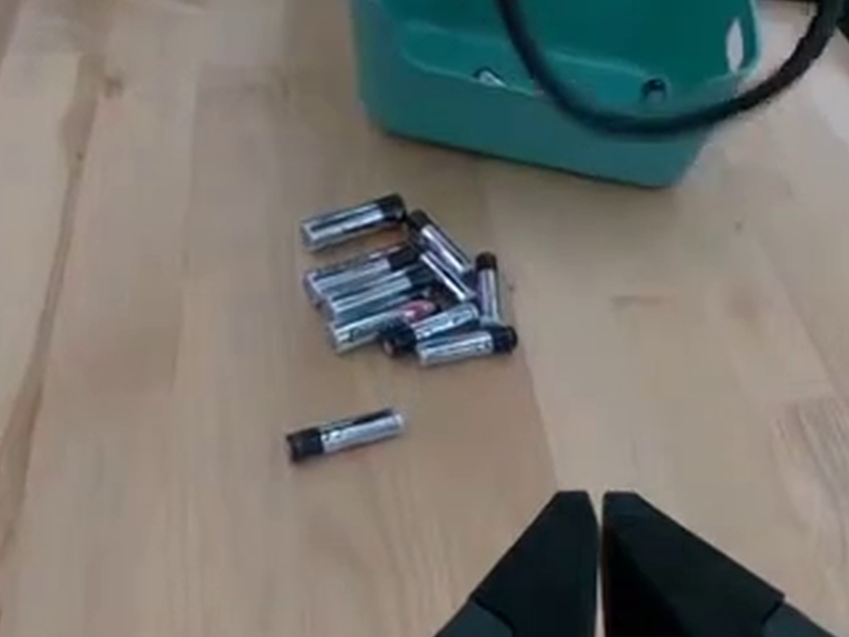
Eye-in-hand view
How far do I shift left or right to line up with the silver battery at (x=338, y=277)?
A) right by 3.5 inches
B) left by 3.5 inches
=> B) left by 3.5 inches
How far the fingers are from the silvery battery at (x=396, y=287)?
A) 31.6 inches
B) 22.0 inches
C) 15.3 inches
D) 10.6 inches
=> D) 10.6 inches
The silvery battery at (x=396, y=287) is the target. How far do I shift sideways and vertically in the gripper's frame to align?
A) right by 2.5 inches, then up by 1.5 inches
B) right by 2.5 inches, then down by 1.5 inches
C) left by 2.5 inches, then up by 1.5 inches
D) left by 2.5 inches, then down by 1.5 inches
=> D) left by 2.5 inches, then down by 1.5 inches
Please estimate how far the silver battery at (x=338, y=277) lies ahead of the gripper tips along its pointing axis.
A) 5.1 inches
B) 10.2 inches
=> B) 10.2 inches
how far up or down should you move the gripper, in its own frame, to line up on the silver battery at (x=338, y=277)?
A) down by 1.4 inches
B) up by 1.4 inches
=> A) down by 1.4 inches
